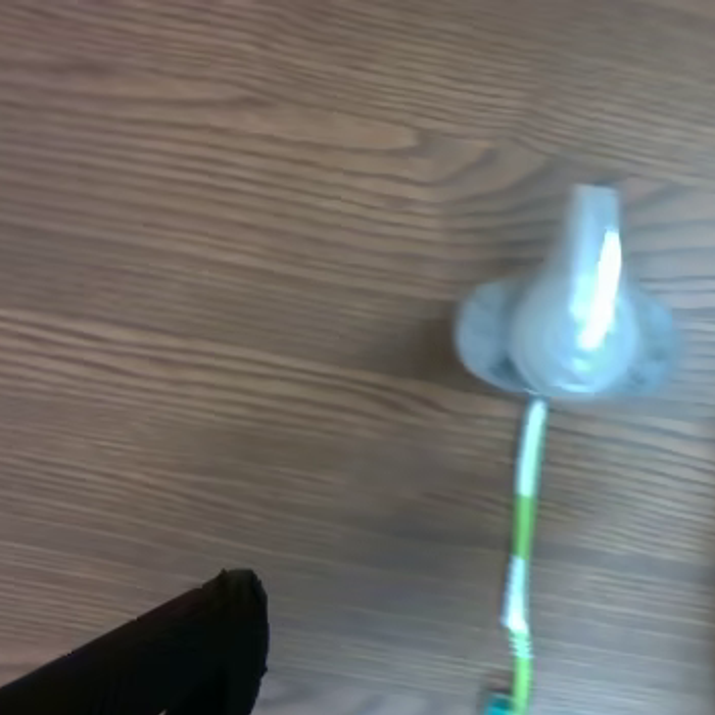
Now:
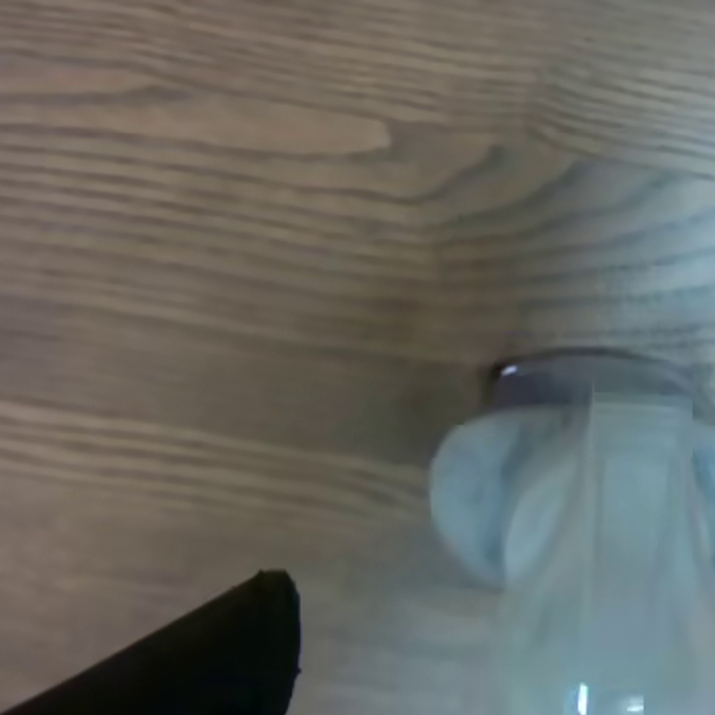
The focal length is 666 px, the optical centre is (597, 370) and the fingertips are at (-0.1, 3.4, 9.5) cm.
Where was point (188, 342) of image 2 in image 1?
[253, 281]
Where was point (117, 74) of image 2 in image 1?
[221, 88]
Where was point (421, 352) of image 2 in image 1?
[427, 293]
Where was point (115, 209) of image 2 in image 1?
[205, 181]
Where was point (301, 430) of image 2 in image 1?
[333, 350]
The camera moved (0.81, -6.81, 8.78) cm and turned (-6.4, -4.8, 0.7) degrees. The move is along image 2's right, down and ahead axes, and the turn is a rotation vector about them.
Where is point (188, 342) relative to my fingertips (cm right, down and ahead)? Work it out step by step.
In image 1: (253, 281)
Lens distortion: small
Without the rotation = (253, 281) rotated by (6.4, 4.8, -0.7) degrees = (313, 213)
Disparity in y = 213 - 342 = -129 px
Pixels from centre = 213 - 370 = -157 px
Depth = (focal length * move down - pixels from centre * move ahead) / disparity = (666 * (-6.81) - (-157) * 8.78) / (-129) = (-4535.46 - (-1378.46)) / (-129) = -3157 / (-129) = 24.5 cm
Right of the camera ≈ -15.2 cm
Down from the camera ≈ -1.0 cm
From the fingertips = (right, down, depth) - fingertips = (-15.2, -1.0, 24.5) - (-0.1, 3.4, 9.5) = (-15.1, -4.4, 15.0) cm
Would the fingertips close on that exact spot? no
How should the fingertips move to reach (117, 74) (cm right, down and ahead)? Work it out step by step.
In image 1: (221, 88)
Lens distortion: small
Without the rotation = (221, 88) rotated by (6.4, 4.8, -0.7) degrees = (270, 15)
Disparity in x = 270 - 117 = 153 px
Pixels from centre = 270 - 597 = -327 px
Depth = (focal length * move right - pixels from centre * move ahead) / disparity = (666 * 0.81 - (-327) * 8.78) / 153 = (539.46 - (-2871.06)) / 153 = 3410.52 / 153 = 22.3 cm
Right of the camera ≈ -16.3 cm
Down from the camera ≈ -10.1 cm
From the fingertips = (right, down, depth) - fingertips = (-16.3, -10.1, 22.3) - (-0.1, 3.4, 9.5) = (-16.2, -13.5, 12.8) cm
Would the fingertips close on that exact spot? no
